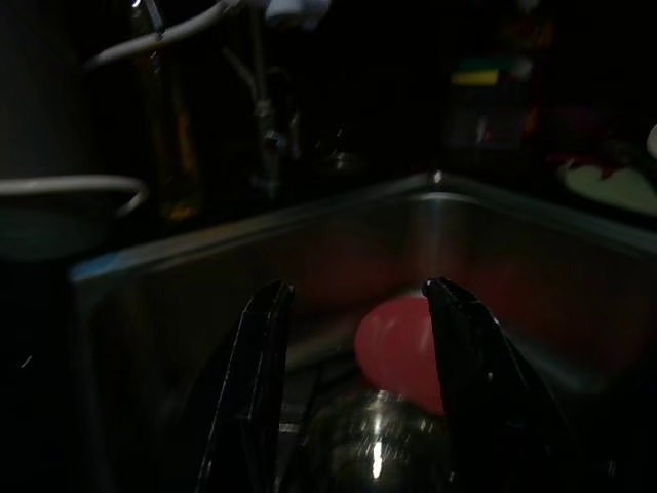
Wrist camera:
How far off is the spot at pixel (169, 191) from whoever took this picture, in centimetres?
45.9 centimetres.

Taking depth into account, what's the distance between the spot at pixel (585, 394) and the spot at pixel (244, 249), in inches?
16.8 inches.

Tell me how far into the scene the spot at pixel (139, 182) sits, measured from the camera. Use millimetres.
414 millimetres.

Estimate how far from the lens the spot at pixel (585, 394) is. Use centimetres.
47.8 centimetres.

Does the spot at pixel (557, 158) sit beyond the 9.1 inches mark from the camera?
Yes.

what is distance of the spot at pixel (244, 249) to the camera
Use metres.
0.487 metres.

